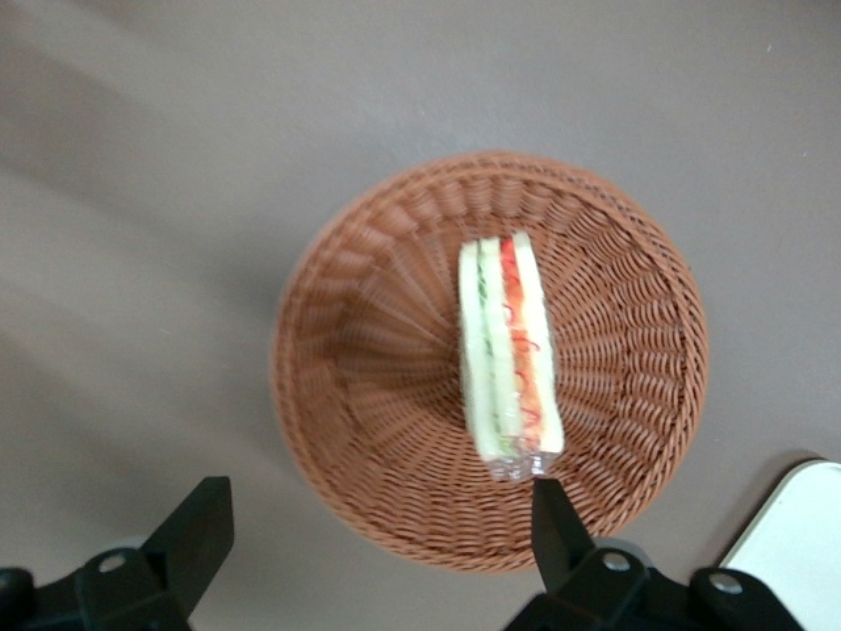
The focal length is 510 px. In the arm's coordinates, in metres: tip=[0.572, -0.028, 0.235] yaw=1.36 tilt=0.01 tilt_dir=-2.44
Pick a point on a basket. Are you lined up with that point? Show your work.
Basket: pixel (394, 355)
Going straight down, the gripper lands at: (409, 344)
Error right in the image ≈ -0.010 m
Error up in the image ≈ -0.008 m
Image right, in the arm's axes = (cos(yaw), sin(yaw)) = (cos(1.36), sin(1.36)) = (0.209, 0.978)
Image up, in the arm's axes = (-sin(yaw), cos(yaw)) = (-0.978, 0.209)
Move = error right × image right + error up × image up = -0.010 × (0.209, 0.978) + (-0.008) × (-0.978, 0.209) = (0.006, -0.011) m
New position = tip + move = (0.572, -0.028) + (0.006, -0.011) = (0.578, -0.039) m
Distance to move = √(0.006² + (-0.011)²) = 0.013 m
Lined up (within 0.02 m)? 0.013 < 0.02, so yes
